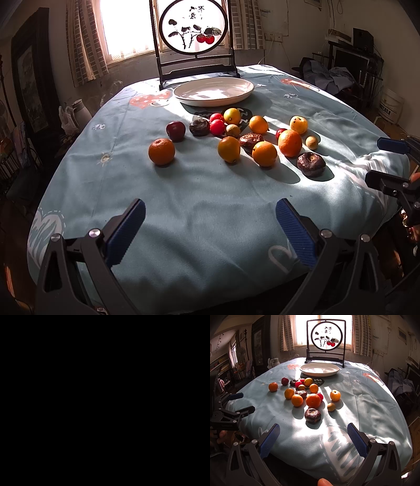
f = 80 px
(1) Work out whether the framed screen located at <326, 341> or the dark wrinkled fruit located at <313, 415> is the more distant one.
Solution: framed screen
(2) For the log: distance between the framed screen located at <326, 341> and the dark wrinkled fruit located at <313, 415>? Measure in inches. Leave out the unit.
Solution: 27.1
(3) need distance pixel <307, 402> to pixel <305, 460>
Measure in inches. Leave out the unit.
Solution: 6.4
(4) 3 in — is pixel <305, 460> closer than that to the camera? Answer yes or no.
Solution: no
(5) Okay, how far behind pixel <307, 402> does pixel <278, 399> sit? Measure in inches. Leave out the unit.
Solution: 2.1
(6) How far is pixel <283, 337> from pixel <330, 399>? Measure in inches. Leave out the unit.
Solution: 55.0
(7) How far from the camera would you say pixel <330, 399> is? Measure in inches. Leave out the unit.
Solution: 11.4
